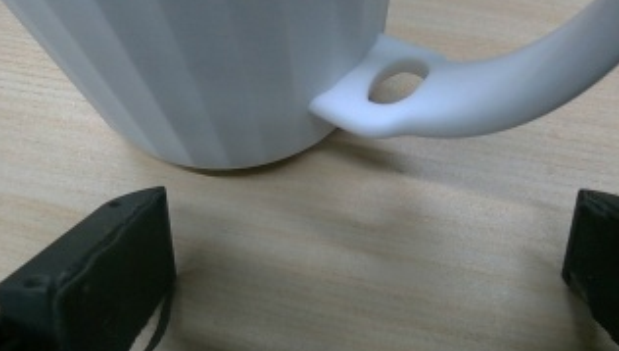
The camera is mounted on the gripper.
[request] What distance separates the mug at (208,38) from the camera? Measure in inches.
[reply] 2.7 inches
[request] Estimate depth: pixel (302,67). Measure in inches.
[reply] 3.2 inches
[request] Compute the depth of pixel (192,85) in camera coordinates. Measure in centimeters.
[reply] 7.9 centimeters
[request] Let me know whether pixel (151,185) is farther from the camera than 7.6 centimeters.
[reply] Yes
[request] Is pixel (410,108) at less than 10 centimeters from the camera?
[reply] Yes
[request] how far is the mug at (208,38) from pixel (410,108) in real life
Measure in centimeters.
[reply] 3.9 centimeters
